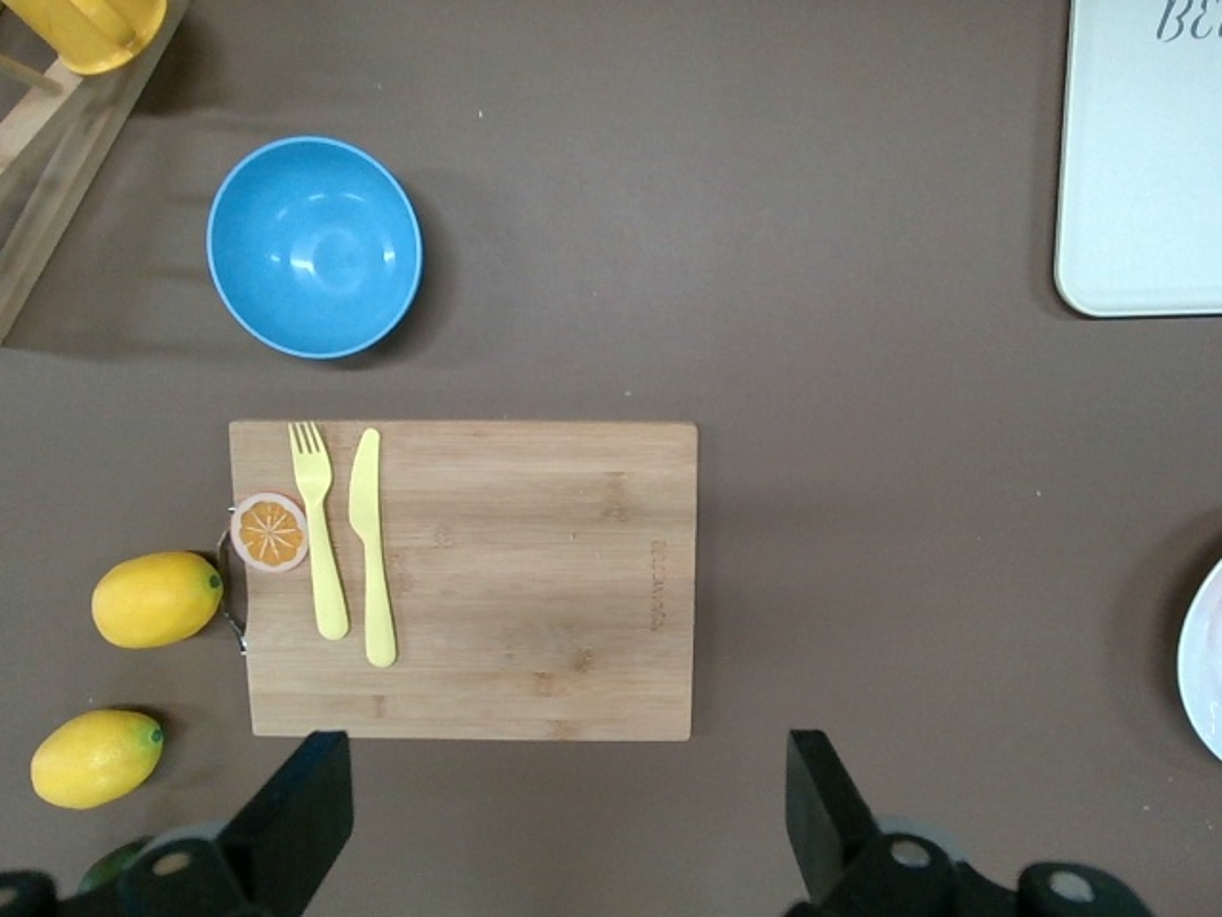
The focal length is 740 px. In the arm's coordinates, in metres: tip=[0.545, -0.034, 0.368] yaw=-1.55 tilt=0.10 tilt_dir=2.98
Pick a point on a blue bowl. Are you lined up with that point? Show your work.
Blue bowl: pixel (316, 253)
Where the gripper would land: (611, 460)
Error right in the image ≈ -0.199 m
Error up in the image ≈ 0.148 m
Image right, in the arm's axes = (cos(yaw), sin(yaw)) = (cos(-1.55), sin(-1.55)) = (0.021, -1.000)
Image up, in the arm's axes = (-sin(yaw), cos(yaw)) = (1.000, 0.021)
Move = error right × image right + error up × image up = -0.199 × (0.021, -1.000) + 0.148 × (1.000, 0.021) = (0.144, 0.202) m
New position = tip + move = (0.545, -0.034) + (0.144, 0.202) = (0.689, 0.168) m
Distance to move = √(0.144² + 0.202²) = 0.248 m
Lined up (within 0.02 m)? 0.248 ≥ 0.02, so no
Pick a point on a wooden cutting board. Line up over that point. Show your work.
Wooden cutting board: pixel (541, 539)
Where the gripper would land: (611, 460)
Error right in the image ≈ -0.051 m
Error up in the image ≈ -0.056 m
Image right, in the arm's axes = (cos(yaw), sin(yaw)) = (cos(-1.55), sin(-1.55)) = (0.021, -1.000)
Image up, in the arm's axes = (-sin(yaw), cos(yaw)) = (1.000, 0.021)
Move = error right × image right + error up × image up = -0.051 × (0.021, -1.000) + (-0.056) × (1.000, 0.021) = (-0.057, 0.050) m
New position = tip + move = (0.545, -0.034) + (-0.057, 0.050) = (0.488, 0.016) m
Distance to move = √((-0.057)² + 0.050²) = 0.076 m
Lined up already (within 0.02 m)? 0.076 ≥ 0.02, so no
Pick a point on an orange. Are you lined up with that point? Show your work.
Orange: pixel (270, 524)
Where the gripper would land: (611, 460)
Error right in the image ≈ -0.247 m
Error up in the image ≈ -0.040 m
Image right, in the arm's axes = (cos(yaw), sin(yaw)) = (cos(-1.55), sin(-1.55)) = (0.021, -1.000)
Image up, in the arm's axes = (-sin(yaw), cos(yaw)) = (1.000, 0.021)
Move = error right × image right + error up × image up = -0.247 × (0.021, -1.000) + (-0.040) × (1.000, 0.021) = (-0.045, 0.246) m
New position = tip + move = (0.545, -0.034) + (-0.045, 0.246) = (0.500, 0.212) m
Distance to move = √((-0.045)² + 0.246²) = 0.250 m
Lined up (within 0.02 m)? 0.250 ≥ 0.02, so no
